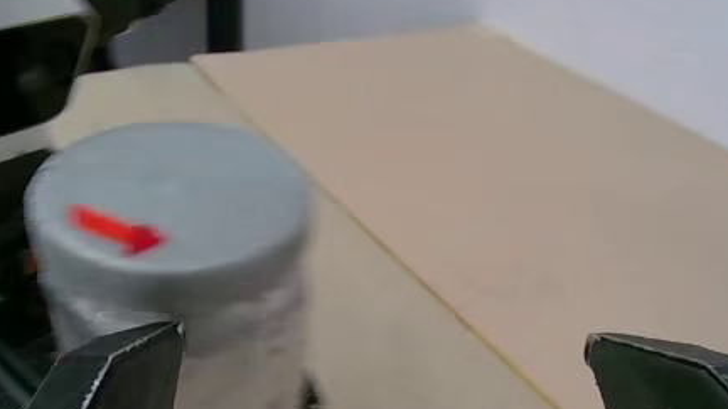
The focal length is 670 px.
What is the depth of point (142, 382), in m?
0.082
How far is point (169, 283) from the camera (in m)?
0.113
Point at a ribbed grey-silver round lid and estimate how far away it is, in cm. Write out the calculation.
Location: (221, 196)
Opposite edges: (27, 218), (307, 218)
Apparent span = 307 - 27 = 280 px
Physical span: about 5.0 cm
Depth = focal length * physical span / apparent span = 670 * 5.0 / 280 = 12.0 cm
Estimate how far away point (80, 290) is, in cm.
11.6
